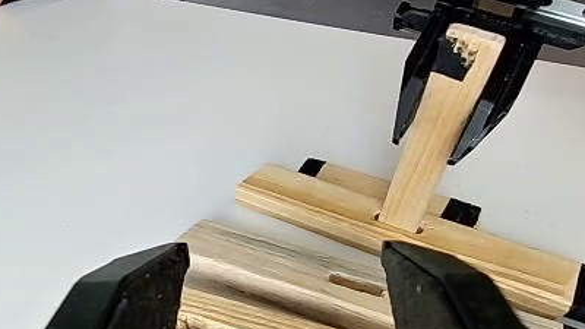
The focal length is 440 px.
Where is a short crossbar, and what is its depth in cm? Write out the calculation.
Location: (427, 138)
Edges: (395, 226), (479, 30)
Size in the image = √((479 − 395)² + (226 − 30)²) = 213 px
Physical size ≈ 11.7 cm
Depth = focal length × physical size ÷ size in the image = 440 × 11.7 ÷ 213 = 24.2 cm
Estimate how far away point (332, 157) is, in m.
0.367
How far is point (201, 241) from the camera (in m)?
0.248
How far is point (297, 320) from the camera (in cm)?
21.8
